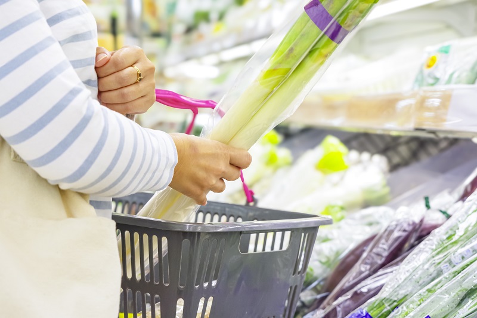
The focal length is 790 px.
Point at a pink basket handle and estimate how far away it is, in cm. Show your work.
Location: (195, 107)
Endpoints: (164, 89), (254, 202)
Span in the image = √((254 - 164)² + (202 - 89)²) = 144 px
Actual span ≈ 20.0 cm
Depth = focal length · actual span / span in the image = 790 · 20.0 / 144 = 109.7 cm
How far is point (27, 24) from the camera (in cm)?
82.6
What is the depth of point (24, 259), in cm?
86.4
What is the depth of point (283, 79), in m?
1.029
